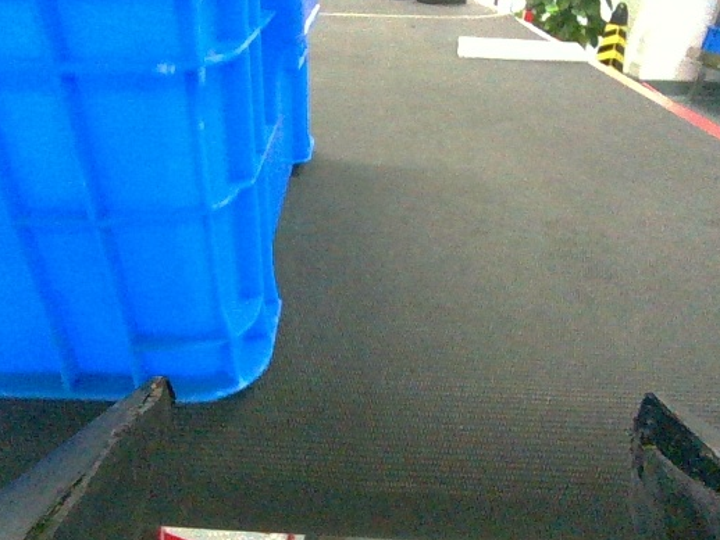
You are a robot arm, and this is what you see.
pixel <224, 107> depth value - 187 mm
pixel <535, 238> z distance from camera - 381 mm
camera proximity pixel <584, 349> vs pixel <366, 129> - pixel <584, 349>
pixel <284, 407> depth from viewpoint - 238 mm
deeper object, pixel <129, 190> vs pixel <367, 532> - pixel <367, 532>
